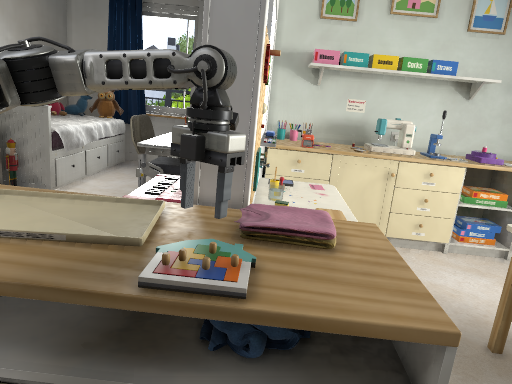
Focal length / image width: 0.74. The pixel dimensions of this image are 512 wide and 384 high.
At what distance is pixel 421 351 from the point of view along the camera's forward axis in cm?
63.7

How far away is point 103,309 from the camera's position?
0.79 metres

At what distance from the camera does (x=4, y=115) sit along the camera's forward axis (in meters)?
3.56

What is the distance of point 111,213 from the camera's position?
35.11 inches

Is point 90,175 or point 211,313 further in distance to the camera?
point 90,175

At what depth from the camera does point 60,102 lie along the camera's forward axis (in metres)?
4.81

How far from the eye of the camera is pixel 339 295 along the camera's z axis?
2.030 ft

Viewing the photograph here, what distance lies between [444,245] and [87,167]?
146.73 inches

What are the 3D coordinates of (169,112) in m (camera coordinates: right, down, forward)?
(-1.246, -1.145, 5.538)

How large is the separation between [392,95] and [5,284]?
10.733 ft

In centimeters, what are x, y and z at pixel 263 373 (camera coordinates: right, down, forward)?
(1.3, 30.7, 65.1)

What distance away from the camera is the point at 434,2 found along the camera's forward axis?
309.8cm

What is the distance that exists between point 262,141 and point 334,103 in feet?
5.75

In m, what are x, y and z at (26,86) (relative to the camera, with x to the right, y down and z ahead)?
(-0.342, -0.157, 0.574)

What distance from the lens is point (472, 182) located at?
11.167 ft

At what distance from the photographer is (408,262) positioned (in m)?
2.83

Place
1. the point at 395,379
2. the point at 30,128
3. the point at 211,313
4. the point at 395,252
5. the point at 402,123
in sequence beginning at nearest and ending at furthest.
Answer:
the point at 211,313
the point at 395,379
the point at 395,252
the point at 402,123
the point at 30,128

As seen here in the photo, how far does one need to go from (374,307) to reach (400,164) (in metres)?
2.52

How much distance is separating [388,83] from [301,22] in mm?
895

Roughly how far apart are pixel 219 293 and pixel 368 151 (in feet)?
8.81

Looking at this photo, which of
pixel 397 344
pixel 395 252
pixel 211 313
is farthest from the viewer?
pixel 395 252

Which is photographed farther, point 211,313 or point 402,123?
point 402,123
